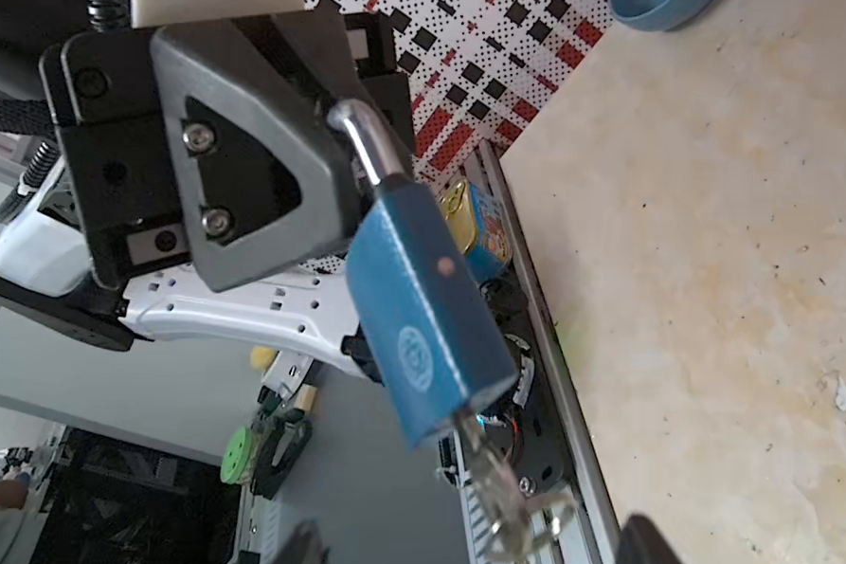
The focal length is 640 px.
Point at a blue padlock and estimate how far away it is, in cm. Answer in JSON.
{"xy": [427, 324], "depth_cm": 10.1}
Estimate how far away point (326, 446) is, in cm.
76.4
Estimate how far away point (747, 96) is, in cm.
46.3
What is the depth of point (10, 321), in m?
0.837
